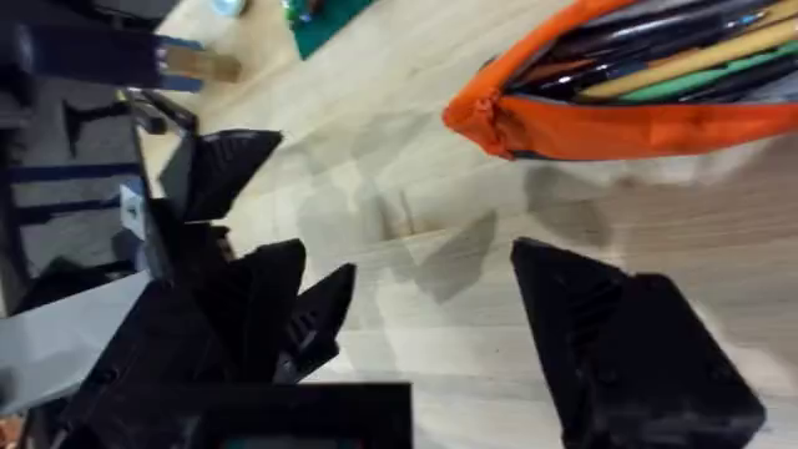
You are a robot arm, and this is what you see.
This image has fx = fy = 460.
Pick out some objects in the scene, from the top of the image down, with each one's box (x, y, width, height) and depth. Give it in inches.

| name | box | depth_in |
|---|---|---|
| orange pencil case | [443, 0, 355, 161] | 10.9 |
| black pen | [549, 0, 225, 61] | 10.6 |
| black pen | [514, 11, 252, 89] | 11.3 |
| yellow pencil | [579, 19, 219, 82] | 8.5 |
| green cloth | [620, 41, 178, 60] | 10.1 |
| black pen | [675, 54, 123, 50] | 9.5 |

